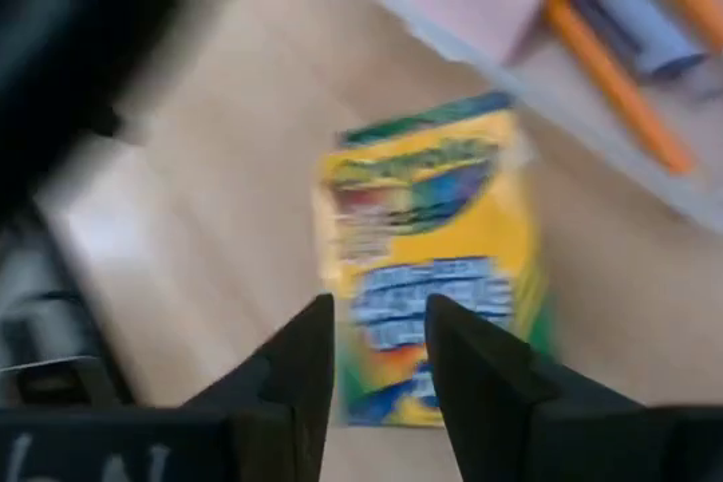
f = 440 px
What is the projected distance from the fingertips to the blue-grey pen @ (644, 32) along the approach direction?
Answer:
2.3 in
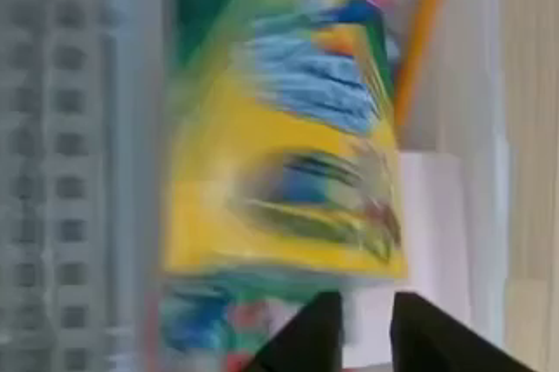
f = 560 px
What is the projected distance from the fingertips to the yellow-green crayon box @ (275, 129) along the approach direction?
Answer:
3.1 in
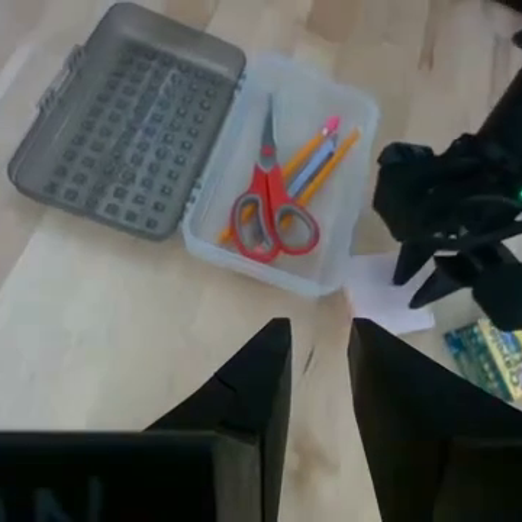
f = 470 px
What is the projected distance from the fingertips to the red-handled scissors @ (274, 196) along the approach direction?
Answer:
12.9 in
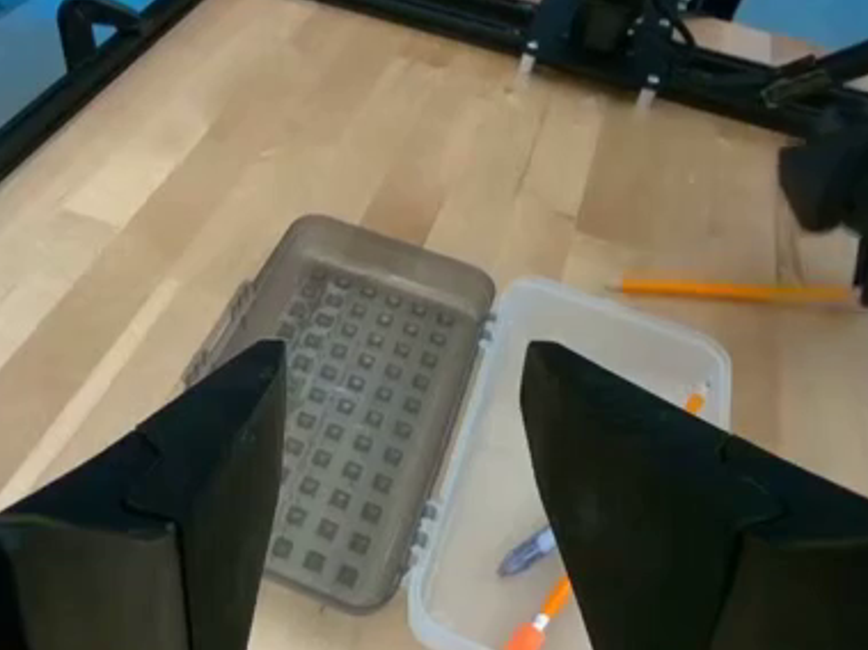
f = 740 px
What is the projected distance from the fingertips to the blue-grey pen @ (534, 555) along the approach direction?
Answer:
7.9 in
